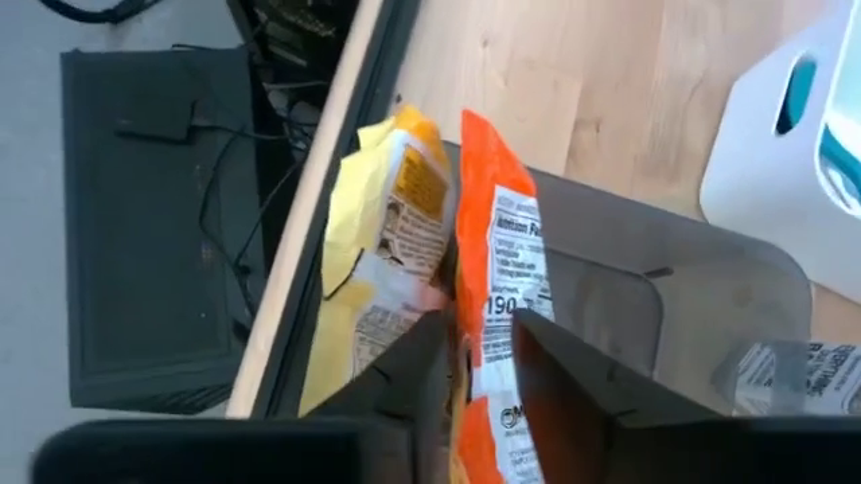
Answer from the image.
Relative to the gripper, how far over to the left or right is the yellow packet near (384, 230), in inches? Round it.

left by 1 inch

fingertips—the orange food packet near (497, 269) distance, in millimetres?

23 millimetres

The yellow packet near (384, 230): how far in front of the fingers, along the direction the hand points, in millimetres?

9 millimetres

